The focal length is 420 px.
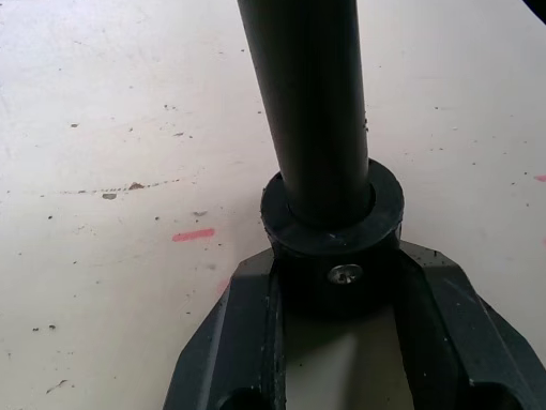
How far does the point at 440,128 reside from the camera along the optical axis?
0.13m

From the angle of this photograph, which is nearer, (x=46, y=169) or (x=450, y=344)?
(x=450, y=344)

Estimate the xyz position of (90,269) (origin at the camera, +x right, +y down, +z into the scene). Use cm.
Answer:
(-4.6, 1.6, 10.7)

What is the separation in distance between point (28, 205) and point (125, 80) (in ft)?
0.19

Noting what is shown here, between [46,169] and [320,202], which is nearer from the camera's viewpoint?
[320,202]

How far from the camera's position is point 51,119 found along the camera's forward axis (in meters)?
0.15

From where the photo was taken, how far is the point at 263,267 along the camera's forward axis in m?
0.08

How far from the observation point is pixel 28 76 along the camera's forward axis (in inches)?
6.59

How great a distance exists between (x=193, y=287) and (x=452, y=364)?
0.201 feet

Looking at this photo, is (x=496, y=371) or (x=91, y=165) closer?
(x=496, y=371)

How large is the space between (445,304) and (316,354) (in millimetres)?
33

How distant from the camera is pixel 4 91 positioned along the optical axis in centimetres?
16.3

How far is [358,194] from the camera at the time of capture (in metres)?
0.07

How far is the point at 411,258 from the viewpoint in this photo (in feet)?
0.26

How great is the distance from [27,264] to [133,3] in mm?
134

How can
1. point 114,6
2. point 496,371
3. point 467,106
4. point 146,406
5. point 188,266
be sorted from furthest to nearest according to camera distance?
point 114,6 > point 467,106 > point 188,266 > point 146,406 > point 496,371

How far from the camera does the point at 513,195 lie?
0.357 feet

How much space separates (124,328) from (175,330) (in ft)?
0.04

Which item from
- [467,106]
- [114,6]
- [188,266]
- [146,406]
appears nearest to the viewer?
[146,406]

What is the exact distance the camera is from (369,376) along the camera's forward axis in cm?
8.4

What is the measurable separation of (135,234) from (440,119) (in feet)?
0.32

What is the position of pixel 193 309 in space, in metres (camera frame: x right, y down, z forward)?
(-0.018, 0.024, 0.096)

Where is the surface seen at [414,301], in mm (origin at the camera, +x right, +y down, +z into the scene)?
(25, 17, 73)
